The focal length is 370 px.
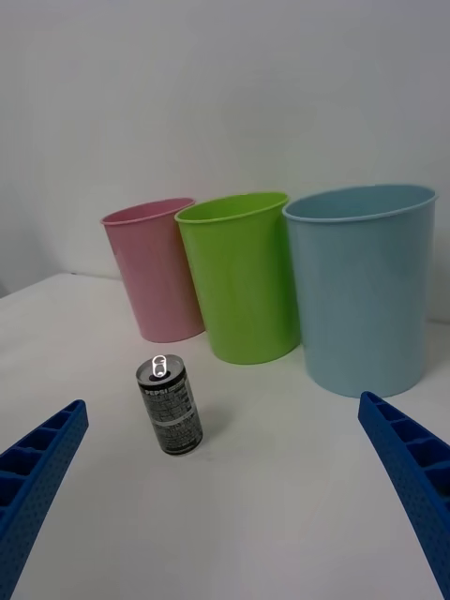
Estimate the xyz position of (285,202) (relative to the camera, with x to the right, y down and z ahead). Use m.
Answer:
(0.083, -0.131, 0.478)

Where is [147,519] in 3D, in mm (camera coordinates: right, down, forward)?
(-70, 207, 348)

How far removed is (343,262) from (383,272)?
0.133 feet

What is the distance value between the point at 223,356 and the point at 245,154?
341mm

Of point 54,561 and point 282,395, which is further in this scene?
point 282,395

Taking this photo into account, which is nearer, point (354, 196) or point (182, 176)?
point (354, 196)

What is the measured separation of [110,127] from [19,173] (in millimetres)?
422

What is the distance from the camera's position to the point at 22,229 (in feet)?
3.775

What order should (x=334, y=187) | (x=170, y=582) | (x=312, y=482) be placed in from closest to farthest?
1. (x=170, y=582)
2. (x=312, y=482)
3. (x=334, y=187)

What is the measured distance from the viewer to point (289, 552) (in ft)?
0.978

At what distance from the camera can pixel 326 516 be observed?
0.320 meters

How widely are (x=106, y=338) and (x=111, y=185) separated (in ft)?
1.188

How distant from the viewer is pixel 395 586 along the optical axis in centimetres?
26.5

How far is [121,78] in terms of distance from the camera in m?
0.689

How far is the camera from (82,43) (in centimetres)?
70.0

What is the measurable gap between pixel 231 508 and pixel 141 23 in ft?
2.423

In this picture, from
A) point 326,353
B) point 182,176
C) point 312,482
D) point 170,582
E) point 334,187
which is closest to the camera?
point 170,582

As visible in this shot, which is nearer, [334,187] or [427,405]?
[427,405]

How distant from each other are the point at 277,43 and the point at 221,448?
55.5 centimetres

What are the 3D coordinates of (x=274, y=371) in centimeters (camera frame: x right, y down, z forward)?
(7.5, 9.7, 52.0)

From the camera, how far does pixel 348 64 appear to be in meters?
0.490

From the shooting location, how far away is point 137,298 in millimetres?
622

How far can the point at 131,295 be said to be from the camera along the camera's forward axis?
24.76 inches
